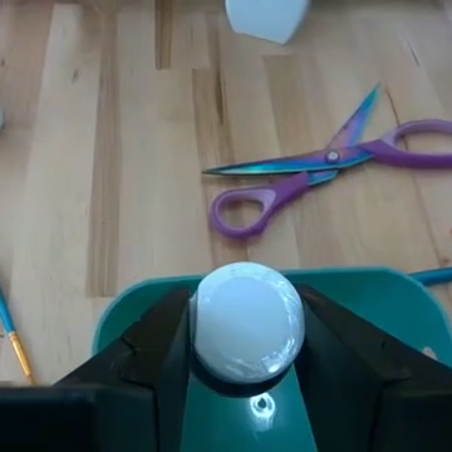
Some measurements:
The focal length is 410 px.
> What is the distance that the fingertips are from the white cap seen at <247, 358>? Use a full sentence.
The white cap seen at <247, 358> lies roughly 2.5 centimetres from the fingertips.
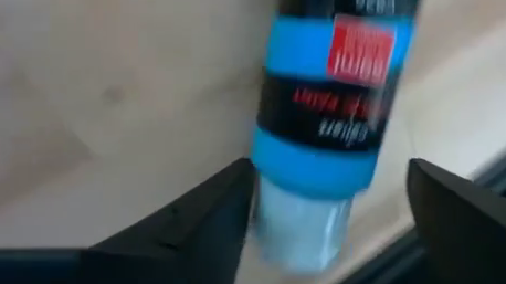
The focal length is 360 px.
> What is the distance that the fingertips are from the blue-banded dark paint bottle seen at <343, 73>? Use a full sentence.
The blue-banded dark paint bottle seen at <343, 73> lies roughly 4.1 centimetres from the fingertips.
